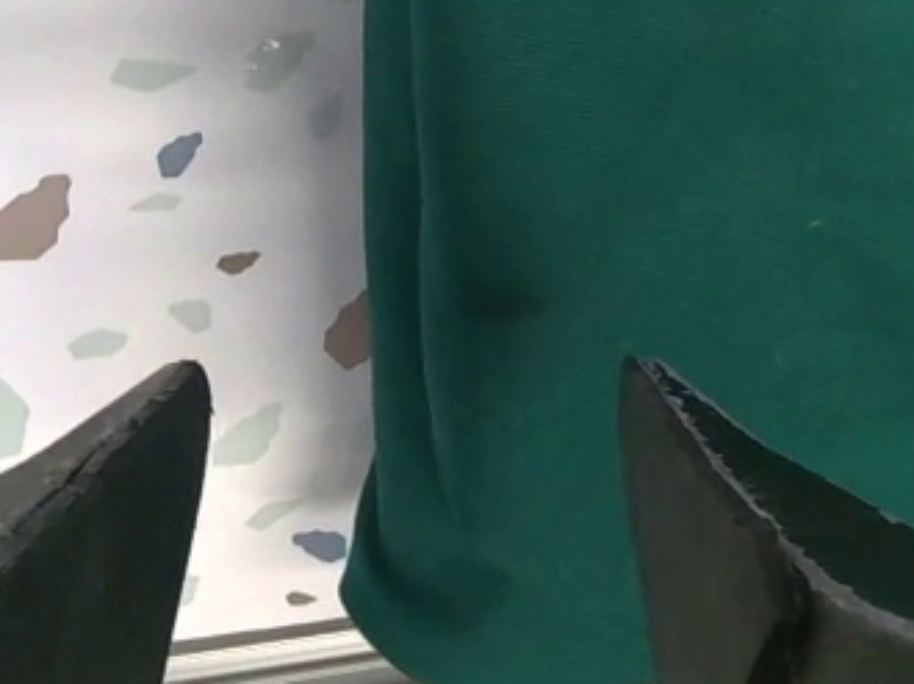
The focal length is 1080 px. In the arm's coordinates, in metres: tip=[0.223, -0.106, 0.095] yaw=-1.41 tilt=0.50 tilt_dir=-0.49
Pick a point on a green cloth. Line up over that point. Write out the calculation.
Green cloth: at (854, 6)
Where the gripper would land: (300, 141)
Offset right in the image ≈ 0.079 m
Offset up in the image ≈ 0.039 m
Image right, in the arm's axes = (cos(yaw), sin(yaw)) = (cos(-1.41), sin(-1.41)) = (0.160, -0.987)
Image up, in the arm's axes = (-sin(yaw), cos(yaw)) = (0.987, 0.160)
Move = offset right × image right + offset up × image up = 0.079 × (0.160, -0.987) + 0.039 × (0.987, 0.160) = (0.051, -0.072) m
Goal = tip + move = (0.223, -0.106) + (0.051, -0.072) = (0.274, -0.178) m
Length of the move = √(0.051² + (-0.072)²) = 0.088 m
Lined up to begin with (within 0.02 m)? 0.088 ≥ 0.02, so no
